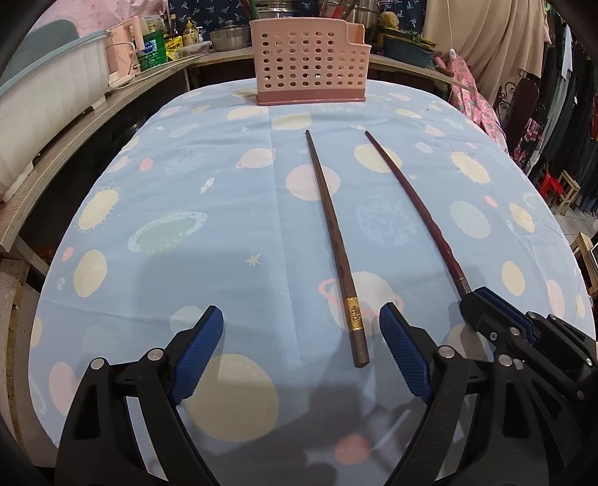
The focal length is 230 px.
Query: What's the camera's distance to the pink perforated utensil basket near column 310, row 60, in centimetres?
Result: I'd say 26.0 centimetres.
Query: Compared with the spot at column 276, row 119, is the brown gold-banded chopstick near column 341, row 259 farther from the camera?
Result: No.
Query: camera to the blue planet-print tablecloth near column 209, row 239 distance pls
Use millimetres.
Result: It's 159 millimetres away.
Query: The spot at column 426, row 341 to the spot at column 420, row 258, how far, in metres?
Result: That's roughly 0.086 metres.
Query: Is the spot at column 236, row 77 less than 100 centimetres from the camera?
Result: Yes.
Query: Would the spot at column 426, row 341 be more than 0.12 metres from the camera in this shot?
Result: No.
